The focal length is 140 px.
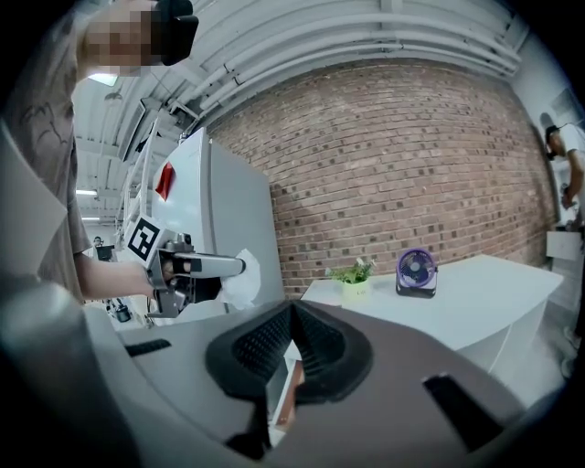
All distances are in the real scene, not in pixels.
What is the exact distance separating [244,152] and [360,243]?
1.157 meters

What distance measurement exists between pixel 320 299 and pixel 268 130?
49.45 inches

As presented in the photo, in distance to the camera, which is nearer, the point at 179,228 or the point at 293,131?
the point at 179,228

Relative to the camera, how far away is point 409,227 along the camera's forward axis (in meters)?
0.673

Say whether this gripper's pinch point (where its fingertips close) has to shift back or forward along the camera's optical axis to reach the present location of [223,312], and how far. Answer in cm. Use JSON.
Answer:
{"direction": "forward", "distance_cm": 29.1}

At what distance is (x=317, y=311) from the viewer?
0.274 ft

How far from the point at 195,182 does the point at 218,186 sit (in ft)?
0.311

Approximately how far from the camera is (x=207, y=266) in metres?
0.171

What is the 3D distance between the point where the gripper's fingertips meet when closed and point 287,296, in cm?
95.1

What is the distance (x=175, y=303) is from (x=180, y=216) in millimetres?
394

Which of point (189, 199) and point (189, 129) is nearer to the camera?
point (189, 199)

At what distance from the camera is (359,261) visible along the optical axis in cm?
55.0

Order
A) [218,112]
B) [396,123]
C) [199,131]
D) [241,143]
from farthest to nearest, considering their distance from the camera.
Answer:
[218,112], [241,143], [396,123], [199,131]

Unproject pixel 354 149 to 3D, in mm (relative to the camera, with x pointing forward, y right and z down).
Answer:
(761, 388, -533)

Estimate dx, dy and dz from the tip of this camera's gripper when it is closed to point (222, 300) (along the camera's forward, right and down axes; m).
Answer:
(0.099, -0.113, 0.061)

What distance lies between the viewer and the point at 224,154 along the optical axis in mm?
514

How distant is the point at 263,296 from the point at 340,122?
3.898ft

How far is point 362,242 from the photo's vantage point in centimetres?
77.6

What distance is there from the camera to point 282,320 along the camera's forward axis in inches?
3.42

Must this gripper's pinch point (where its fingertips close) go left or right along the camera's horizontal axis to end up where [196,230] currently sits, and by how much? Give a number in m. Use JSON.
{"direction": "left", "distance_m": 0.302}

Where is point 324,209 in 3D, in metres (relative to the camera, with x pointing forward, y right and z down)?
(0.847, 0.198, -0.145)

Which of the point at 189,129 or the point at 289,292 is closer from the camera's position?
the point at 289,292

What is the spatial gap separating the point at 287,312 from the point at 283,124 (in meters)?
1.232

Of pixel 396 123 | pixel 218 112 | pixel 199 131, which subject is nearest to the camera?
pixel 199 131

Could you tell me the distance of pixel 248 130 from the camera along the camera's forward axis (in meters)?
1.044

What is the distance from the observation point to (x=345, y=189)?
0.796m

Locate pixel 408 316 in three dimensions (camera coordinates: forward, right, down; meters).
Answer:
(0.333, 0.376, 0.275)
